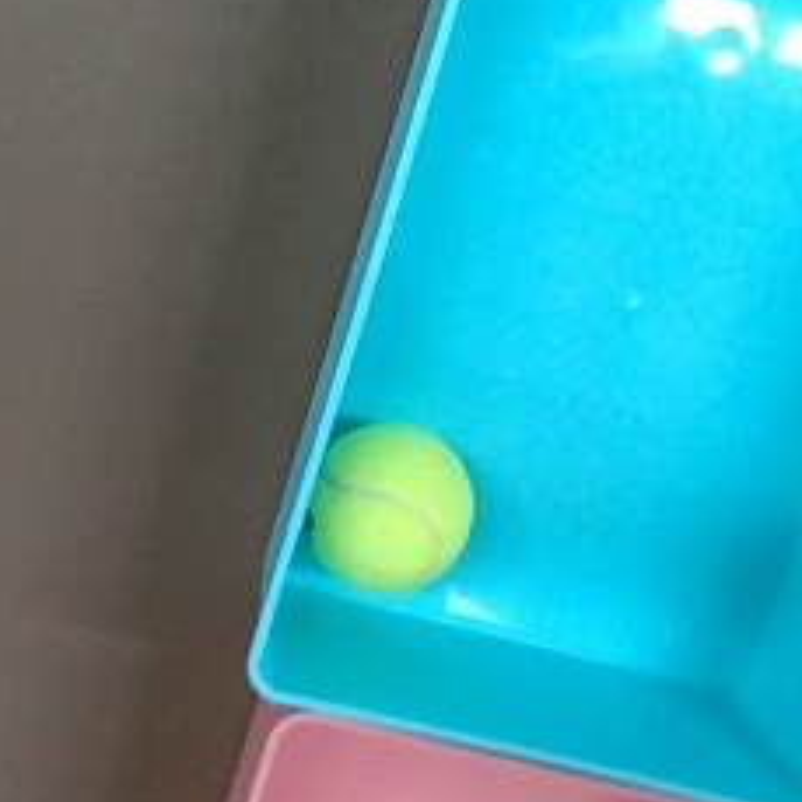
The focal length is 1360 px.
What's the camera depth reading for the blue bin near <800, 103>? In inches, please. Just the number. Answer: 20.4
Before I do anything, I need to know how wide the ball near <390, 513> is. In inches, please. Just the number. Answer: 2.5
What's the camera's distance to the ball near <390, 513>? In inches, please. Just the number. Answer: 19.9
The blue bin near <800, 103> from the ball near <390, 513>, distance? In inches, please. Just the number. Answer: 8.9
